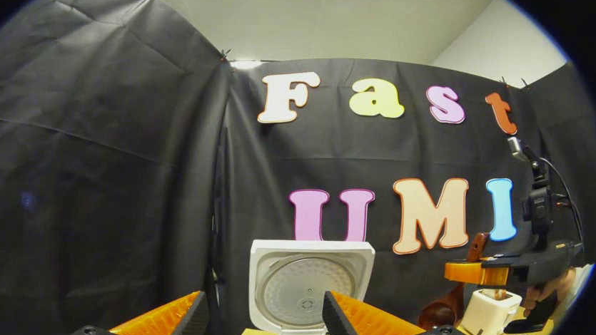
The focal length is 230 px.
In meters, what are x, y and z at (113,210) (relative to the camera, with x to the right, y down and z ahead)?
(-0.408, 0.099, 0.378)

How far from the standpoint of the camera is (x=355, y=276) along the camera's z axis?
370 mm

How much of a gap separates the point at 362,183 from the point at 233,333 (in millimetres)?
816

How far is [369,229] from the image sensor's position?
0.706 m

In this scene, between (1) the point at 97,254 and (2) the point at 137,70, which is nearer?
(1) the point at 97,254

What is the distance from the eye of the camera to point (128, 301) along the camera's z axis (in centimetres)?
34.2

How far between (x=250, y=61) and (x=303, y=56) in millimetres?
561

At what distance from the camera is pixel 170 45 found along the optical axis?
0.587 m

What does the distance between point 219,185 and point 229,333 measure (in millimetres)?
687

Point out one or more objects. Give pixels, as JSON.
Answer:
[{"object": "white chopstick holder", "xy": [490, 314]}, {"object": "wooden spoon", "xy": [442, 311]}]

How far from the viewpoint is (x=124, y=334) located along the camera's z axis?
0.171 feet

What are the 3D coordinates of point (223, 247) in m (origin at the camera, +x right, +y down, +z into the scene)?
(-0.268, 0.333, 0.755)

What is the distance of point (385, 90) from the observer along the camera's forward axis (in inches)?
34.47

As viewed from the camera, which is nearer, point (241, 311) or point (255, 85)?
point (241, 311)

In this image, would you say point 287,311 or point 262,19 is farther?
point 262,19

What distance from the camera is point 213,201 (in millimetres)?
800

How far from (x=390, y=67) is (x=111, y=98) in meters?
1.075

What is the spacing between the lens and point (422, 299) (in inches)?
22.72
